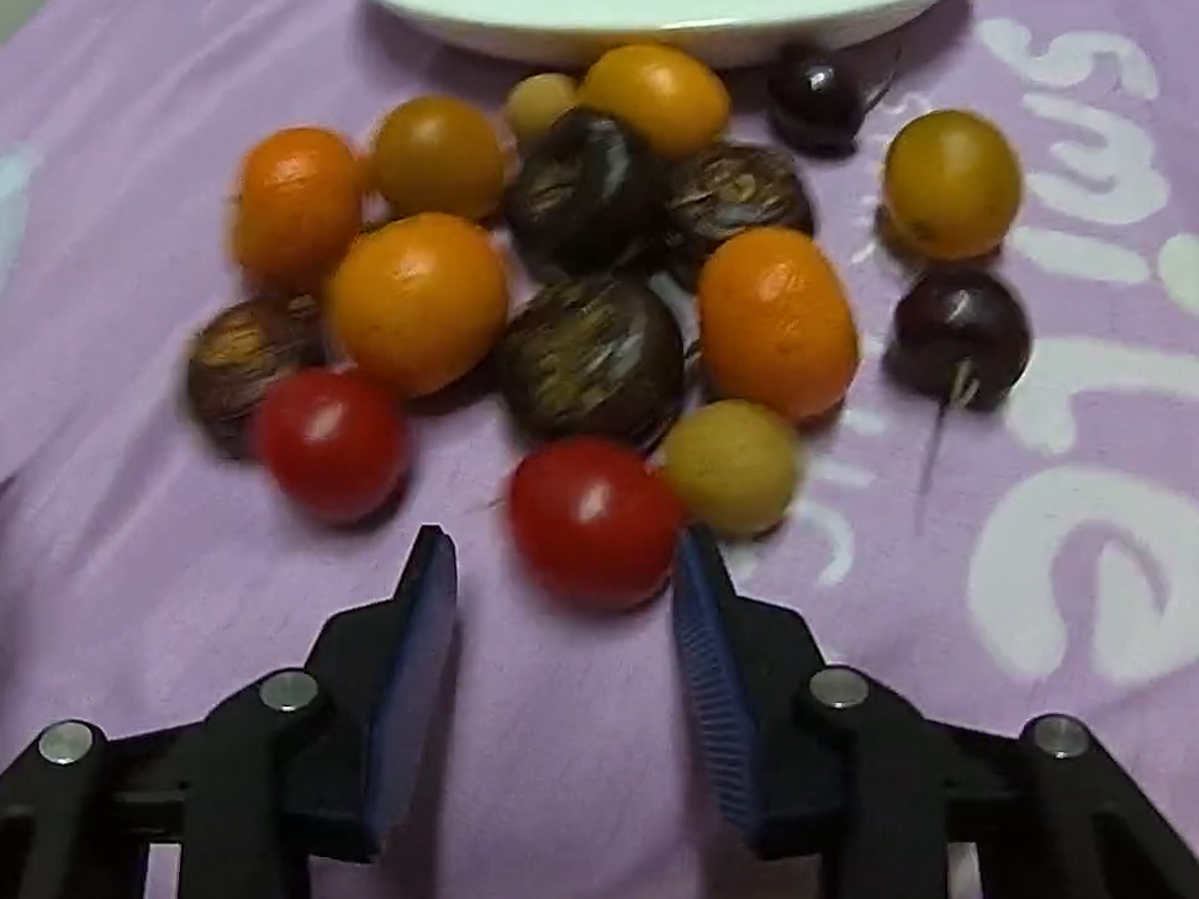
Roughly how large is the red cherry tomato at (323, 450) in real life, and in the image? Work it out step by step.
Physical size ≈ 2.8 cm
Edges: (287, 494), (378, 385)
Size in the image = √((378 − 287)² + (494 − 385)²) = 142 px
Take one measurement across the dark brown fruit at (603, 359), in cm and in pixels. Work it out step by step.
Physical size ≈ 3.8 cm
Edges: (498, 349), (683, 368)
Size in the image = √((683 − 498)² + (368 − 349)²) = 186 px
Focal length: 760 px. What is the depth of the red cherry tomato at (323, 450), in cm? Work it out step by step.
Distance from the camera = focal length × physical size / size in the image = 760 × 2.8 / 142 = 15.0 cm
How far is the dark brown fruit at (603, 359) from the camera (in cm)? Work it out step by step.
Distance from the camera = focal length × physical size / size in the image = 760 × 3.8 / 186 = 15.5 cm
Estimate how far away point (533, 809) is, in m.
0.110
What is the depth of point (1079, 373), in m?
0.147
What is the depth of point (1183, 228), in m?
0.164
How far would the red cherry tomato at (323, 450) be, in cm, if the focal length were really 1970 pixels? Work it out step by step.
Distance from the camera = focal length × physical size / size in the image = 1970 × 2.8 / 142 = 38.8 cm
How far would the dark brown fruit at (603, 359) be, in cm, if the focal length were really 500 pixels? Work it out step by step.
Distance from the camera = focal length × physical size / size in the image = 500 × 3.8 / 186 = 10.2 cm
